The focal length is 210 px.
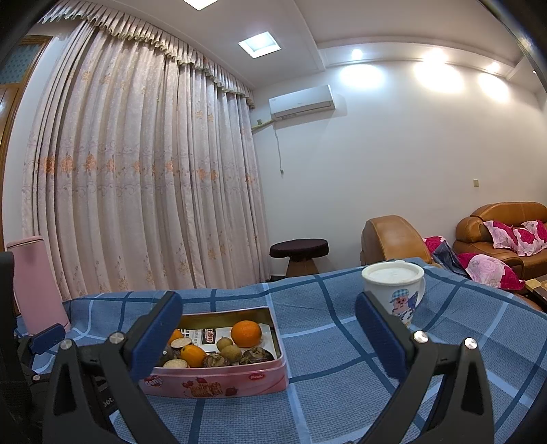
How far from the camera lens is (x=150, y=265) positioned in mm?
1231

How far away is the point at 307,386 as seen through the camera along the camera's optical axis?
190mm

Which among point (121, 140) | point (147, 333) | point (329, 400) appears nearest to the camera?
point (147, 333)

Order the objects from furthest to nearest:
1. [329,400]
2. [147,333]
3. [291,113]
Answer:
1. [291,113]
2. [329,400]
3. [147,333]

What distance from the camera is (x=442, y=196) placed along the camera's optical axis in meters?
1.79

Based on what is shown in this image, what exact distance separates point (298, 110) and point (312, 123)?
9.36 inches

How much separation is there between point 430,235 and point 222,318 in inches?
101.24

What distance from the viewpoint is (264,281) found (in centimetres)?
257.8

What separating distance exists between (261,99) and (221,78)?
78.6cm

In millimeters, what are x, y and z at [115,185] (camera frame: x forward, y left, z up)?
(1010, 927, 296)

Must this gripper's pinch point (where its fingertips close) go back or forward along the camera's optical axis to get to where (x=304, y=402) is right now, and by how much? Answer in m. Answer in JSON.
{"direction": "forward", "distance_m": 0.037}

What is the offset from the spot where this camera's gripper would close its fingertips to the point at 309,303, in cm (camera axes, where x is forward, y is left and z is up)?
(22.9, -7.6, -8.9)

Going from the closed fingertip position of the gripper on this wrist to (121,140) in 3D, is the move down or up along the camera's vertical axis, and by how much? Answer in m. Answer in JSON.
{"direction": "up", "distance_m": 0.648}

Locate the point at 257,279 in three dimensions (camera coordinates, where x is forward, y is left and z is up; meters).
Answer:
(2.477, 0.110, -0.542)

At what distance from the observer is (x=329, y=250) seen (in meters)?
2.48

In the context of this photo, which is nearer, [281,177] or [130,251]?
[130,251]

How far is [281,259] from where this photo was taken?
2.69 m

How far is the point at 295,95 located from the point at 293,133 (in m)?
0.51

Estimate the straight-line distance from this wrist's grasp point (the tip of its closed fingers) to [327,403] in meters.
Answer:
0.16

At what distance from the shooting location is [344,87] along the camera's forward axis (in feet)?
6.70

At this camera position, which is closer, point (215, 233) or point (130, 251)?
point (130, 251)

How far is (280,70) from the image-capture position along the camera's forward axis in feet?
6.97

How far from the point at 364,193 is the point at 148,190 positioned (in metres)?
2.18

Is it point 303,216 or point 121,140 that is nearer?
point 121,140

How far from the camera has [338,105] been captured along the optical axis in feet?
6.98

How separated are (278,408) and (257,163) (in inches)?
108.42

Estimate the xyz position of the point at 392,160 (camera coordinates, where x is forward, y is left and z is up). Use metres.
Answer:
(2.003, -1.452, 0.849)
